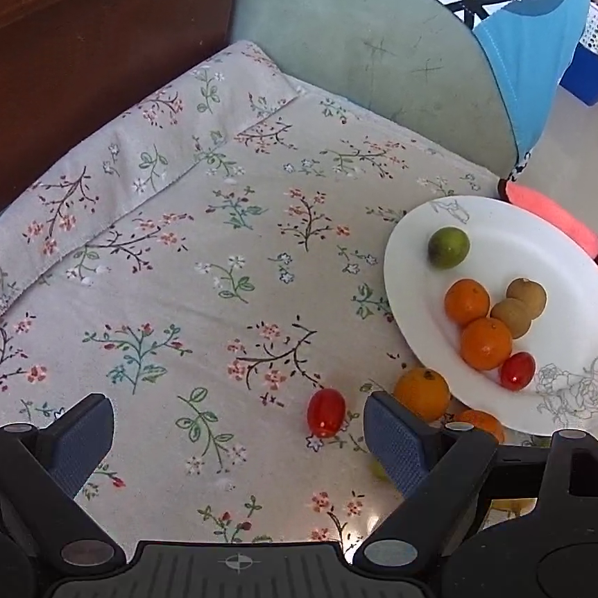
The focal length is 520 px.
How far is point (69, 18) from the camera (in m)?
0.265
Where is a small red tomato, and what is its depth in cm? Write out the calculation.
Pixel: (327, 410)
Edges: (326, 388), (326, 438)
Span in pixels = 438 − 388 = 50 px
Real span ≈ 2.6 cm
Distance from the camera = focal length × real span ÷ span in pixels = 520 × 2.6 ÷ 50 = 27.0 cm
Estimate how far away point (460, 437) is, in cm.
9.5
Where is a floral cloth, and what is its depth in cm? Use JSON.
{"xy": [191, 266], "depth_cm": 32.2}
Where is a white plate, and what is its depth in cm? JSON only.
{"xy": [581, 344], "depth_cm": 31.5}
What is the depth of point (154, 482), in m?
0.232
